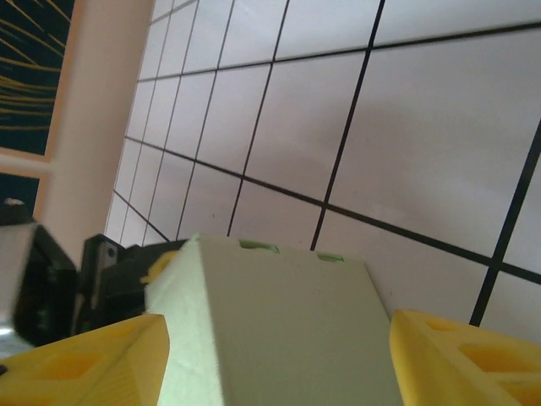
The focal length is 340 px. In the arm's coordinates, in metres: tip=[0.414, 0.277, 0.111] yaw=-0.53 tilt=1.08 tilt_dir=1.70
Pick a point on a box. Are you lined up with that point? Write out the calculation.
Box: pixel (279, 314)
Where the gripper would land, going straight down: (436, 319)
Error right in the image ≈ -0.024 m
Error up in the image ≈ 0.004 m
Image right, in the arm's axes = (cos(yaw), sin(yaw)) = (cos(-0.53), sin(-0.53)) = (0.863, -0.506)
Image up, in the arm's axes = (-sin(yaw), cos(yaw)) = (0.506, 0.863)
Move = error right * image right + error up * image up = -0.024 * (0.863, -0.506) + 0.004 * (0.506, 0.863) = (-0.019, 0.016) m
New position = tip + move = (0.414, 0.277) + (-0.019, 0.016) = (0.395, 0.293) m
Length of the move = sqrt((-0.019)^2 + 0.016^2) = 0.025 m
Lined up (within 0.02 m)? 0.025 >= 0.02, so no
